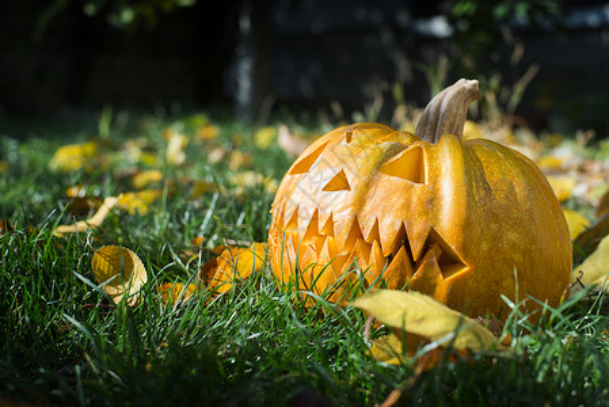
Q1. What distance is the carved pumpkin at pixel x=421, y=216 from the camera at?
A1. Roughly 0.743 m.

Q2. What distance is the pumpkin stem from the camera at?
A2. Roughly 0.820 m.

Q3. What distance is the yellow leaf at pixel x=426, y=319 from the camera at?
A3. Roughly 0.640 m.

Q4. real length of the yellow leaf at pixel x=426, y=319?
A4. Roughly 0.106 m.

Q5. Which would measure longer end to end, the carved pumpkin at pixel x=421, y=216 or the pumpkin stem?
A5. The carved pumpkin.

